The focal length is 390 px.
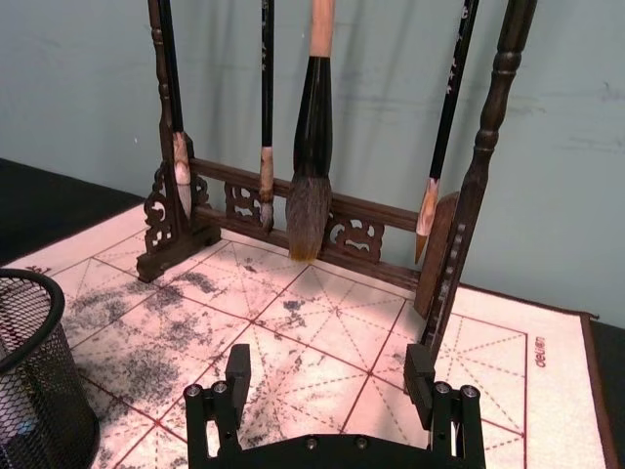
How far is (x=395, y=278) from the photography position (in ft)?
0.916

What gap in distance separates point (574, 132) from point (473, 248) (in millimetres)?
124

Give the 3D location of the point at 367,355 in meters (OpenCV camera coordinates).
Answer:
(0.042, 0.089, 0.283)

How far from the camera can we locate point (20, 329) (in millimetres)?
213

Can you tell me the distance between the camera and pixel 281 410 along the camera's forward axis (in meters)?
0.239

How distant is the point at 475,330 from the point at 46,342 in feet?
0.947

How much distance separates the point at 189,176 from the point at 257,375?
17.1 cm

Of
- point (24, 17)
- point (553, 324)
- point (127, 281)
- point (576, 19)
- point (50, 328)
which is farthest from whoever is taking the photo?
point (24, 17)

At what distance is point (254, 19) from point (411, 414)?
36.0 centimetres

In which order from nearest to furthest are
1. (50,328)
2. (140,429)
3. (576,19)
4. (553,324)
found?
(50,328) < (140,429) < (576,19) < (553,324)

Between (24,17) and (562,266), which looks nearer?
(562,266)

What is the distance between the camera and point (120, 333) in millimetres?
291

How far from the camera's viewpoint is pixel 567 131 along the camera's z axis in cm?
29.5

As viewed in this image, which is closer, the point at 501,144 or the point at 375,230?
the point at 375,230

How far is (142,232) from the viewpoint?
429 millimetres

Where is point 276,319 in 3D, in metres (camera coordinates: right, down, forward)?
(-0.027, 0.069, 0.312)

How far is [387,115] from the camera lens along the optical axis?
34.6 centimetres

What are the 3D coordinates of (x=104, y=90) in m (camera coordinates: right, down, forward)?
(-0.256, -0.180, 0.476)

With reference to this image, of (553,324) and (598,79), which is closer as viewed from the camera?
(598,79)

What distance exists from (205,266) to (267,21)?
8.89 inches

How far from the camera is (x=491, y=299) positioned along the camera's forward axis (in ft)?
1.133

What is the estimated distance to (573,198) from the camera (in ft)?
1.016

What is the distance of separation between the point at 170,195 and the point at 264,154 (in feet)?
0.387
